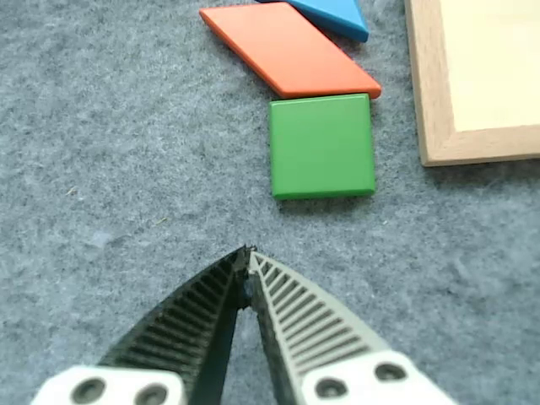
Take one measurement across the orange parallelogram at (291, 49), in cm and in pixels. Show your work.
Physical size ≈ 2.6 cm
Edge pixels: (264, 80), (313, 26)
Apparent size = √((313 - 264)² + (80 - 26)²) = 73 px
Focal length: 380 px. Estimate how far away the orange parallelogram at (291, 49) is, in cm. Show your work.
Distance from the camera = focal length · physical size / apparent size = 380 · 2.6 / 73 = 13.5 cm
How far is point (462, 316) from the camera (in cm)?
12.5
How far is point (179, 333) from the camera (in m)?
0.090
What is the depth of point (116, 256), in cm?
14.7
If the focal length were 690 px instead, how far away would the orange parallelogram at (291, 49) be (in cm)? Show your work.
Distance from the camera = focal length · physical size / apparent size = 690 · 2.6 / 73 = 24.6 cm
